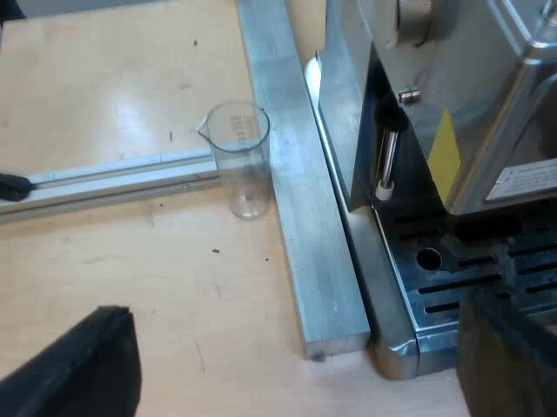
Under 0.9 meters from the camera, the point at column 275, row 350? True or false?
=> true
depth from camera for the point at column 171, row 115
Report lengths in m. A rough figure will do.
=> 0.57 meters
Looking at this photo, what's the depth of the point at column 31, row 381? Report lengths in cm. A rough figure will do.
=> 8 centimeters
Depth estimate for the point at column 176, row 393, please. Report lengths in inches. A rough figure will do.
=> 17 inches
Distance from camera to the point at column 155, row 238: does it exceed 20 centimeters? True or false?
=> true
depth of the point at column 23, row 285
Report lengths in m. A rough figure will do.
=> 0.48 meters
